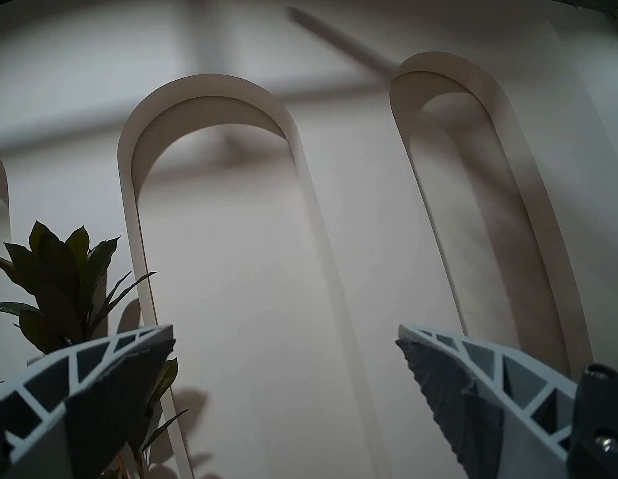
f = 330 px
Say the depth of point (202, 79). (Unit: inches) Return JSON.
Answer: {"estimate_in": 58.8}
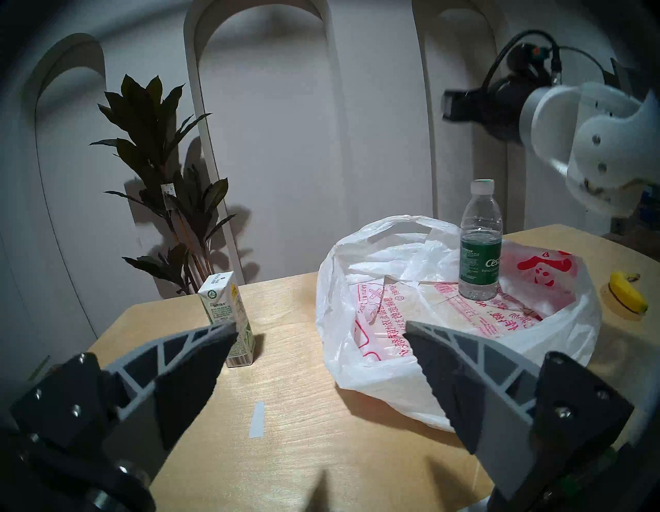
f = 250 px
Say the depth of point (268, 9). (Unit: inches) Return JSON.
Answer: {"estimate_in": 48.7}
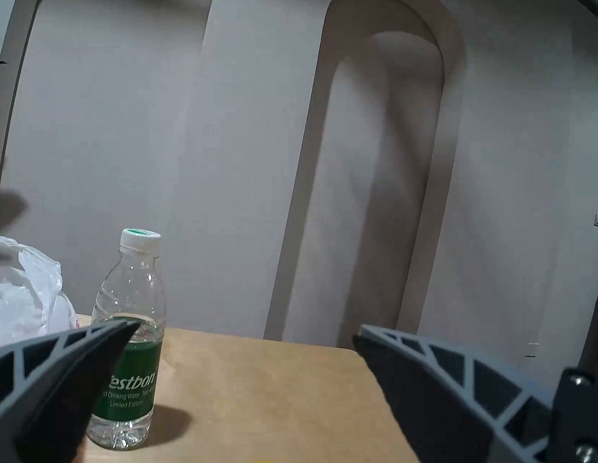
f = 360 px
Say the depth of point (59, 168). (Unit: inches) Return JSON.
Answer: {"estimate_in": 55.0}
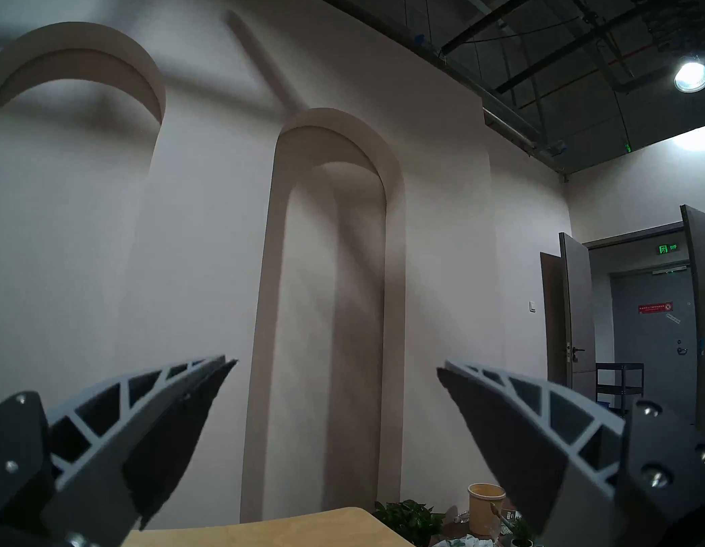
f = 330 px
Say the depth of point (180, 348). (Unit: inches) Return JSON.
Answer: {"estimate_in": 44.7}
